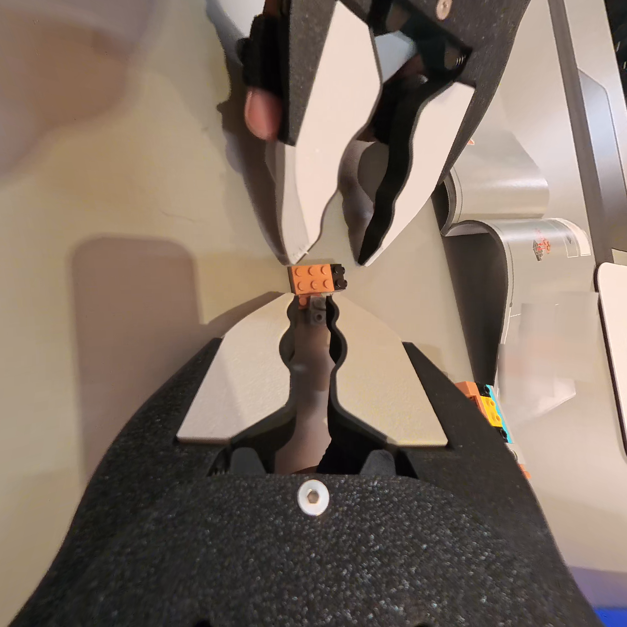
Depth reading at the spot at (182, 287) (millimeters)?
129 mm
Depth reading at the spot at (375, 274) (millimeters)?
177 mm
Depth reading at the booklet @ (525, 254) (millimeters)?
179 mm
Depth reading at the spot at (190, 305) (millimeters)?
129 mm
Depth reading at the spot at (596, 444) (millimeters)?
256 mm
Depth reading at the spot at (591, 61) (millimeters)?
385 mm
